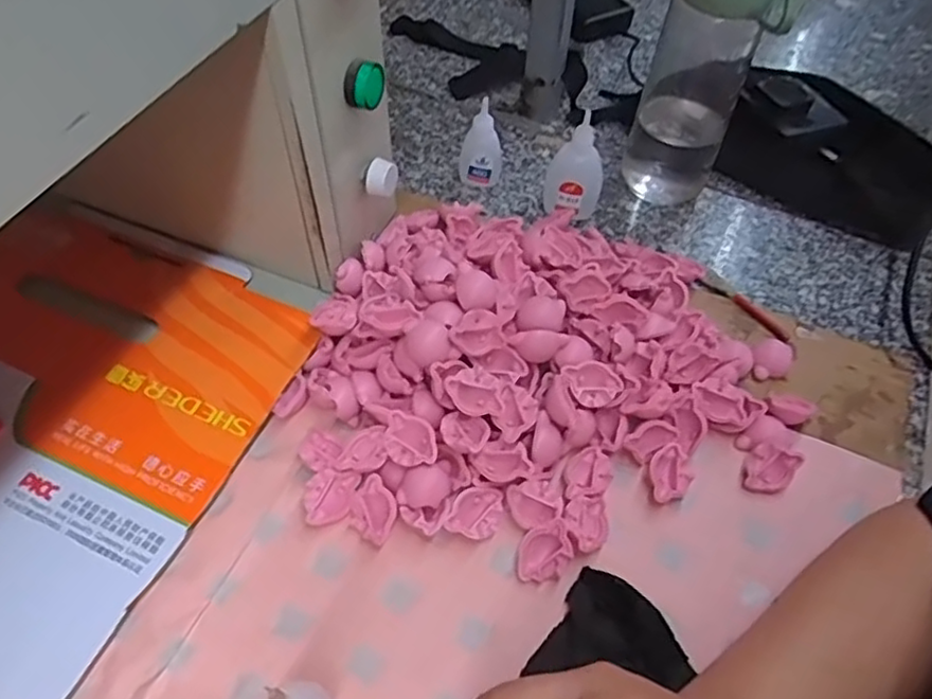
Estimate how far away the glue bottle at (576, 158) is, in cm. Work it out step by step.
Edges: (589, 109), (567, 208)
Real span ≈ 8.1 cm
Span in the image = sqrt((589 - 567)^2 + (208 - 109)^2) = 101 px
Focal length ≈ 690 px
Depth = focal length * real span / span in the image = 690 * 8.1 / 101 = 55.3 cm
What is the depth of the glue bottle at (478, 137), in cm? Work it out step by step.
Edges: (485, 96), (485, 187)
Real span ≈ 7.5 cm
Span in the image = 187 - 96 = 91 px
Depth = focal length * real span / span in the image = 690 * 7.5 / 91 = 56.9 cm
